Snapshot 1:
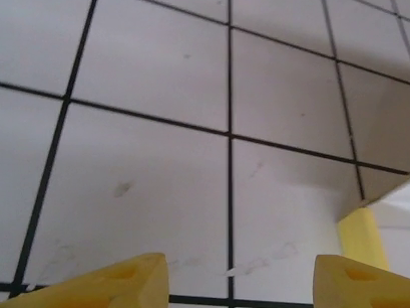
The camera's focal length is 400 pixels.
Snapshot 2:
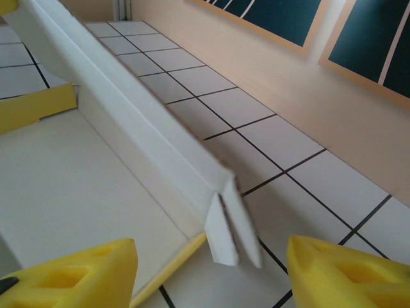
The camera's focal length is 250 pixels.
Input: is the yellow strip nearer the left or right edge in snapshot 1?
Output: Right.
